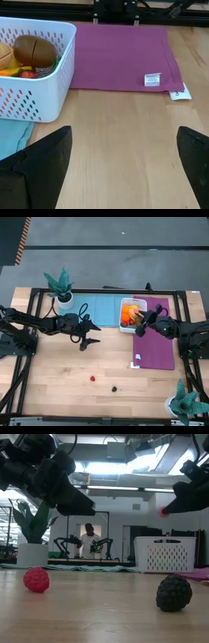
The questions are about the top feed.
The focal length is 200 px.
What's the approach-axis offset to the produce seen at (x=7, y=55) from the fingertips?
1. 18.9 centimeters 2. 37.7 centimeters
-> 1
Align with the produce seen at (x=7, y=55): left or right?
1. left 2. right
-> 1
